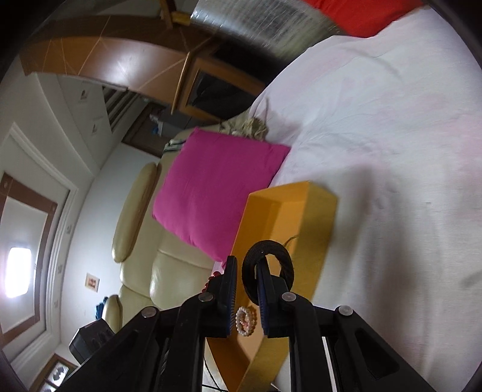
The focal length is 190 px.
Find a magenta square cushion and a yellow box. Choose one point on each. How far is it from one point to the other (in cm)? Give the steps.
Magenta square cushion: pixel (199, 203), depth ~ 50.5 cm
Yellow box: pixel (290, 214), depth ~ 34.9 cm
Difference across the image ~ 21.3 cm
Depth difference = 50.5 - 34.9 = 15.6 cm
Straight-line distance = sqrt(difference across the image**2 + depth difference**2) = sqrt(21.3**2 + 15.6**2) = 26.4 cm
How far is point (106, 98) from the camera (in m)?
2.310
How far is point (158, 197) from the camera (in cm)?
60.4
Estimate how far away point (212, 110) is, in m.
0.929
